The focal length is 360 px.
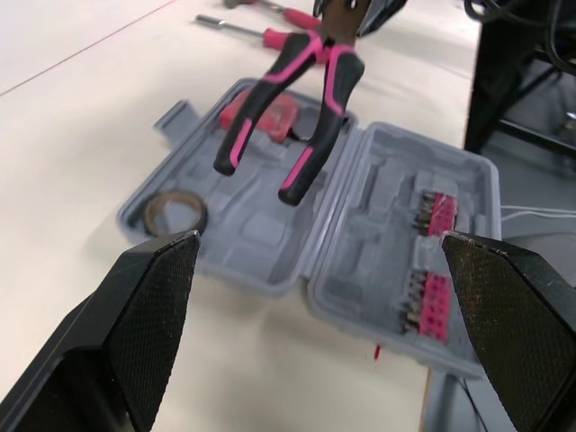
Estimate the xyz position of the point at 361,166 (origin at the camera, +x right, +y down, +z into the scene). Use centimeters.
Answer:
(5.8, -3.9, 28.5)

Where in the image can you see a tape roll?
(175, 213)

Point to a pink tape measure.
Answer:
(265,115)

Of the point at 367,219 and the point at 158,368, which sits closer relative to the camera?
the point at 158,368

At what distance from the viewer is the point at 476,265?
0.280 ft

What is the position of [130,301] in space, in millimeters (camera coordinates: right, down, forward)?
(-28, 15, 62)

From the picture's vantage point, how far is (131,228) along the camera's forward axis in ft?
0.748

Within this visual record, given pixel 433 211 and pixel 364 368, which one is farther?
pixel 433 211

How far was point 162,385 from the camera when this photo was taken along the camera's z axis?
0.074m

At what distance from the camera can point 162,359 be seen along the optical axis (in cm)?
7.4

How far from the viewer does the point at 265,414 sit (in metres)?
0.182

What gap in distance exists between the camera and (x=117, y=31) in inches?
15.72

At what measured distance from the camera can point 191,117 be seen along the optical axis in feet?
0.938

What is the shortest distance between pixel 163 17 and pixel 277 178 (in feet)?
0.964

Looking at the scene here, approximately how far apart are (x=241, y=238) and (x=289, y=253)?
3.4 cm

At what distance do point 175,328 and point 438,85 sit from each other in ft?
1.418

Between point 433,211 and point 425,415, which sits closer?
point 425,415

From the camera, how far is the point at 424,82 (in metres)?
0.416

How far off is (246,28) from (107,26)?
159 millimetres
